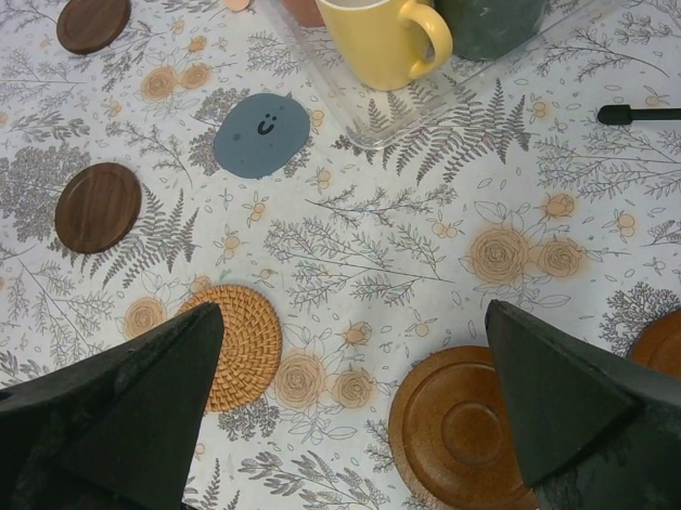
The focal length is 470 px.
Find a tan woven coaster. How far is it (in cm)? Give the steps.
Location: (241, 345)
Edges: (220, 285), (253, 401)
Apparent size = sqrt((253 - 220)**2 + (401 - 285)**2) = 121 px
Actual size ~ 9.5 cm
Depth = focal length * actual size / apparent size = 470 * 9.5 / 121 = 36.9 cm
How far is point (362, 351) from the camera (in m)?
0.340
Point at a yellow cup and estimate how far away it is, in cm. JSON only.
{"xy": [374, 34], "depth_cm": 32.1}
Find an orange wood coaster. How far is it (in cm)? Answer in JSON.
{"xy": [450, 423], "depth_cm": 30.7}
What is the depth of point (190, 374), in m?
0.122
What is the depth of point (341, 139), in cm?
39.5
